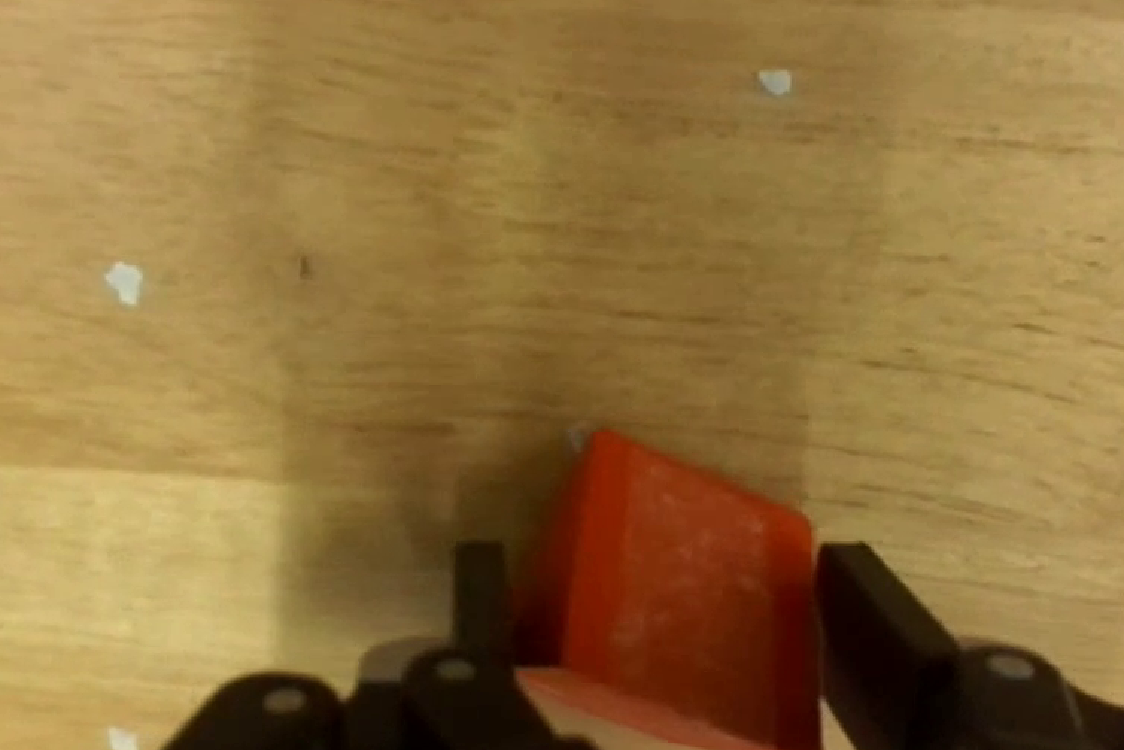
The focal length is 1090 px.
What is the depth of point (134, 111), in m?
0.150
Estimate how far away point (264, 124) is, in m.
0.152
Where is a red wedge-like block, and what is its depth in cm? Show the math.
Pixel: (701, 598)
Opposite edges: (538, 547), (819, 659)
Apparent size = sqrt((819 - 538)^2 + (659 - 547)^2) = 302 px
Real size ≈ 4.5 cm
Depth = focal length * real size / apparent size = 1090 * 4.5 / 302 = 16.2 cm
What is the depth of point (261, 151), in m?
0.153
